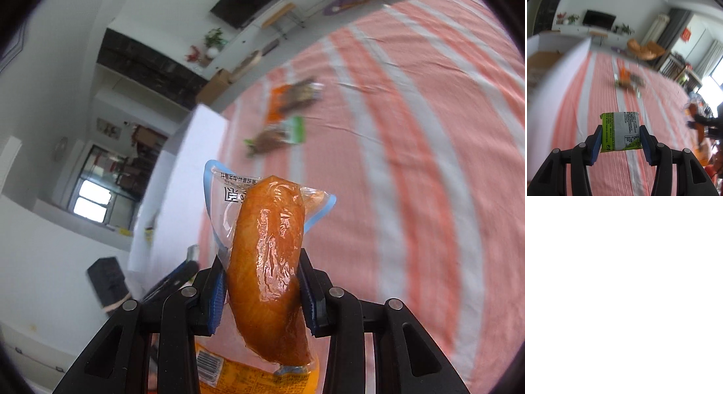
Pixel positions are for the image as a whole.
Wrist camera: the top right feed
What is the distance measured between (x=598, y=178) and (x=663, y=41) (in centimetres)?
287.2

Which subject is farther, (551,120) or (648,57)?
(648,57)

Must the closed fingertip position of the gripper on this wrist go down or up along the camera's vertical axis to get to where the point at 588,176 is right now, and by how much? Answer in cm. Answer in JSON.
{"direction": "down", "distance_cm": 10.4}

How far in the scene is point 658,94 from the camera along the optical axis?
437 millimetres

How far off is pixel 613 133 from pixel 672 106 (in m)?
0.41

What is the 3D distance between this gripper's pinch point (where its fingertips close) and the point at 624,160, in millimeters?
104

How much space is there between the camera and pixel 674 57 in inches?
77.91

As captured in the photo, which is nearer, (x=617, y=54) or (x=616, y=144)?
(x=616, y=144)

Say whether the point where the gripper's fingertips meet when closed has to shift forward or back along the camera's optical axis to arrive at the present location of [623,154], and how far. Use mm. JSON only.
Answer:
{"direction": "forward", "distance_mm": 54}

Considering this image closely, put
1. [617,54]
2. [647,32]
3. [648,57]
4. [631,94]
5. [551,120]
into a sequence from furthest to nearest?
[647,32] → [617,54] → [648,57] → [631,94] → [551,120]

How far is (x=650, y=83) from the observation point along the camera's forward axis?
0.49 metres

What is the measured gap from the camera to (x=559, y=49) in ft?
1.07

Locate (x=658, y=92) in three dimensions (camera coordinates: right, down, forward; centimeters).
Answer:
(17.4, -3.0, 45.7)

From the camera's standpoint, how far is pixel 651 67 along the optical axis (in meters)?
2.46

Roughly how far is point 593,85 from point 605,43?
8.116 feet

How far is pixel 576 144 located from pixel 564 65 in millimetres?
162

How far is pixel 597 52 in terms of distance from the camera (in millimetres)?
473

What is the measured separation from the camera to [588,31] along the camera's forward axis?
6.161ft

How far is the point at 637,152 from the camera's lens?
19.7 cm

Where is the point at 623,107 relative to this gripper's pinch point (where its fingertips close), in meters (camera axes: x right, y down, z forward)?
(0.002, -0.015, 0.153)

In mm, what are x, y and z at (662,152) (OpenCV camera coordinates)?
(32, 45, 65)

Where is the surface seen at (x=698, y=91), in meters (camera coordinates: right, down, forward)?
(2.488, -0.253, 2.418)

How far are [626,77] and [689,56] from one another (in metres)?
2.98

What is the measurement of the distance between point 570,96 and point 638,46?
2.04m

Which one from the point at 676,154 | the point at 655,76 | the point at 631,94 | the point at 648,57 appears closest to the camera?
the point at 676,154

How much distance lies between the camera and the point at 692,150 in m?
0.28

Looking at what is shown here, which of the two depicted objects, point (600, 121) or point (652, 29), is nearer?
point (600, 121)
